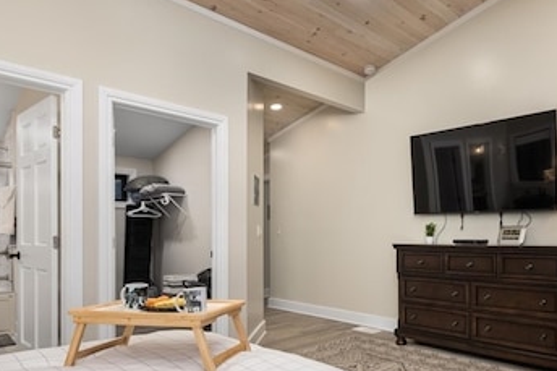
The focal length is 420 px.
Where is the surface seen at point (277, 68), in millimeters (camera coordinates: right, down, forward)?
(43, -1074, 4204)

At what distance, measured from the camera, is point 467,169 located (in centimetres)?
376

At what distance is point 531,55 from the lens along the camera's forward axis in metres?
3.57

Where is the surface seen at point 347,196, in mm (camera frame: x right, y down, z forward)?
(903, 158, 5236)

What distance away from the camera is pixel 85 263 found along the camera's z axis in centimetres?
298

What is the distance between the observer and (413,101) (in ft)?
14.9

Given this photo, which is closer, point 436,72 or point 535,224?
point 535,224

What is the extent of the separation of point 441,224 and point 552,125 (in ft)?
4.63

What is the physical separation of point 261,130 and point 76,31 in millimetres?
1812

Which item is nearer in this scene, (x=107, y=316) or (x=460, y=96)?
(x=107, y=316)

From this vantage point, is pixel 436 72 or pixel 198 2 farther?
pixel 436 72

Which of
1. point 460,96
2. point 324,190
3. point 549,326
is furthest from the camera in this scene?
point 324,190

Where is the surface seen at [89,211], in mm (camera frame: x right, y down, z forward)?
(-1204, 200, 3043)

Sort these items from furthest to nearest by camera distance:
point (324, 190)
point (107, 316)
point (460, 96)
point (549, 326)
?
point (324, 190) → point (460, 96) → point (549, 326) → point (107, 316)

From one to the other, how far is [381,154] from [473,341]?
2.38m

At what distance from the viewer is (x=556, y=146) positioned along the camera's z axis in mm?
3140

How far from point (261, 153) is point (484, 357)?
2.89 meters

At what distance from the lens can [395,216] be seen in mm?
4584

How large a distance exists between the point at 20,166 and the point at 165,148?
2.04m

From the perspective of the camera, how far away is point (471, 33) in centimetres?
409

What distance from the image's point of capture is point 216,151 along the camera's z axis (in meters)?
3.72

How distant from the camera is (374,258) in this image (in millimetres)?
4781

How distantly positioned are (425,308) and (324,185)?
233 centimetres
